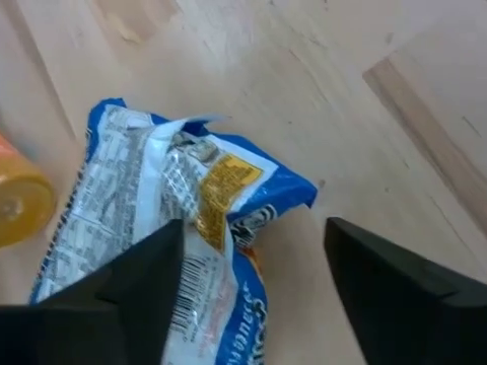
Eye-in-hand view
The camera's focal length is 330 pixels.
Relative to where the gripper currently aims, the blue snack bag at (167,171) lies 3 cm to the left and 2 cm up.
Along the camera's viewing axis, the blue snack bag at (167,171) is 11 cm out.
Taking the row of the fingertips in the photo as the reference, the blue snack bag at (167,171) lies above it.
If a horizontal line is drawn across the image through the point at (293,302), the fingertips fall above it.
